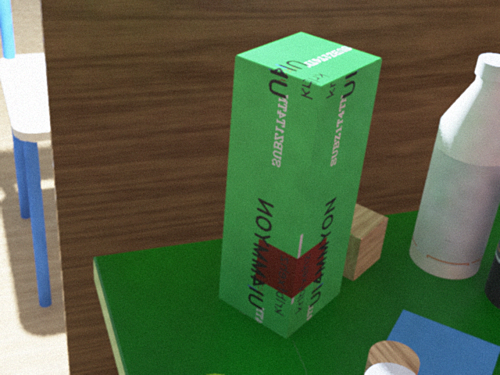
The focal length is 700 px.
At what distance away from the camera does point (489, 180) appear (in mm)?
593

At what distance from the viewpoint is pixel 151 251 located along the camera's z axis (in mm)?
649

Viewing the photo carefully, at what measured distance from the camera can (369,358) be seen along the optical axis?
0.455 meters

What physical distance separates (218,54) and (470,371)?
18.67 inches

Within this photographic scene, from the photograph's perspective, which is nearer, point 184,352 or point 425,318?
point 184,352

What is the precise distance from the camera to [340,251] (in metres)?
0.581

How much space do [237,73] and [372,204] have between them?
0.605 metres

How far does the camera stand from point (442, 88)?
3.241ft

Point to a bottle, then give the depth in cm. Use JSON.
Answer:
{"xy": [462, 181], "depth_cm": 59.7}

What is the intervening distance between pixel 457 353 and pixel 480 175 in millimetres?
148

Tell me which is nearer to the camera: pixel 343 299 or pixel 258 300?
pixel 258 300

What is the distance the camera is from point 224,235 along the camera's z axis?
564 mm

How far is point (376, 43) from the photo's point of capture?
912 mm

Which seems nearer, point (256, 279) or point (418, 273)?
point (256, 279)

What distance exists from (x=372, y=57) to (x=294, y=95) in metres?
0.076

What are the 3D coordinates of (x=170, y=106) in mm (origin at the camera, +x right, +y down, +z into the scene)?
(-97, -99, 857)

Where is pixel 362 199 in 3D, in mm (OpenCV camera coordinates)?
(167, 18, 1044)

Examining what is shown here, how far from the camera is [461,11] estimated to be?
93.1 centimetres
